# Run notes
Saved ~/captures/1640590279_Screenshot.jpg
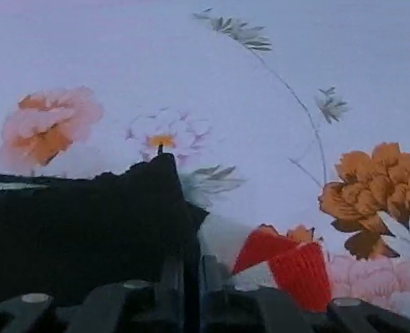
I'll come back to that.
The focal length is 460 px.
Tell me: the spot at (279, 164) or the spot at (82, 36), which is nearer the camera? spot at (279, 164)
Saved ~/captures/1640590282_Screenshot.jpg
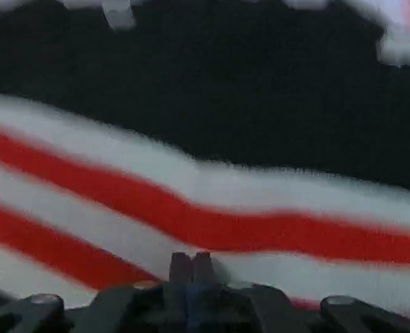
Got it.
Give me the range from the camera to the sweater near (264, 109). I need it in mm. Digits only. 214
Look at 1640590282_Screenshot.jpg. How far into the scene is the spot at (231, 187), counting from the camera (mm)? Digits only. 182
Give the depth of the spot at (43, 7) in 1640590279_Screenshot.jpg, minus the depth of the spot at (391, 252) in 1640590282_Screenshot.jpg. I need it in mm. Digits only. 180
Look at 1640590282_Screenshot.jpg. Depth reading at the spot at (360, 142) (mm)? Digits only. 194
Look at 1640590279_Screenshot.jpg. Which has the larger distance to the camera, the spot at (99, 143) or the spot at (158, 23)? spot at (158, 23)
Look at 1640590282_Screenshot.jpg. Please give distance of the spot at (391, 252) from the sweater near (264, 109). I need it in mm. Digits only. 92
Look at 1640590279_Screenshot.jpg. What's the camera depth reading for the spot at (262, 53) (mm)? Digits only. 275
